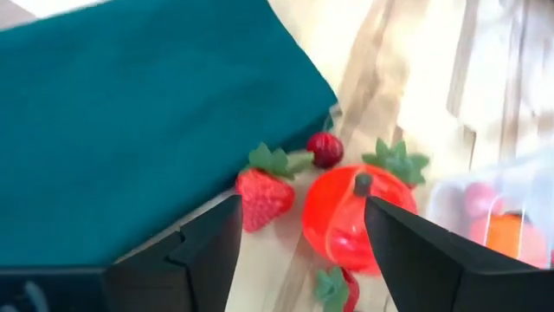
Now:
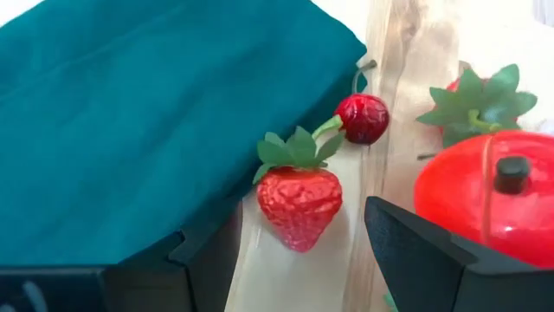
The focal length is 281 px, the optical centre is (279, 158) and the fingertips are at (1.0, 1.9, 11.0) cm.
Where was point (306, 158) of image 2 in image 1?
[279, 169]
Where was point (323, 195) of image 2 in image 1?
[280, 195]
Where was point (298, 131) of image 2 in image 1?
[281, 150]
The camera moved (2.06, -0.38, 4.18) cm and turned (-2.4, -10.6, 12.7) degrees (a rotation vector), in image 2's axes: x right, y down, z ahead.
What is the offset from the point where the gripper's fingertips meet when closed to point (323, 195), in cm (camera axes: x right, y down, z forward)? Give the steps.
In image 1: (280, 195)
Lens distortion: small
Without the rotation = (280, 195) rotated by (2.4, 10.6, -12.7) degrees = (339, 177)
Shift in y = 177 - 195 = -18 px
Pixels from centre = 177 - 158 = 19 px
Depth = (focal length · move down - pixels from centre · move ahead) / shift = (281 · (-0.38) - 19 · 4.18) / (-18) = (-106.78 - 79.42) / (-18) = -186.2 / (-18) = 10.3 cm
Right of the camera = (x - centre x) · depth / focal length = (323 - 279) · 10.3 / 281 = 1.6 cm
Down from the camera = (y - centre y) · depth / focal length = (195 - 158) · 10.3 / 281 = 1.4 cm
Offset = (right, down, depth) - fingertips = (1.6, 1.4, 10.3) - (1.0, 1.9, 11.0) = (0.6, -0.5, -0.7) cm
Between the fingers? yes
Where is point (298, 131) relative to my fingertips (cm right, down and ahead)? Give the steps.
In image 1: (281, 150)
Lens distortion: small
Without the rotation = (281, 150) rotated by (2.4, 10.6, -12.7) degrees = (330, 132)
Shift in x = 330 - 298 = 32 px
Pixels from centre = 330 - 279 = 51 px
Depth = (focal length · move right - pixels from centre · move ahead) / shift = (281 · 2.06 - 51 · 4.18) / 32 = (578.86 - 213.18) / 32 = 365.68 / 32 = 11.4 cm
Right of the camera = (x - centre x) · depth / focal length = (298 - 279) · 11.4 / 281 = 0.8 cm
Down from the camera = (y - centre y) · depth / focal length = (131 - 158) · 11.4 / 281 = -1.1 cm
Offset = (right, down, depth) - fingertips = (0.8, -1.1, 11.4) - (1.0, 1.9, 11.0) = (-0.2, -3.0, 0.4) cm
Between the fingers? no
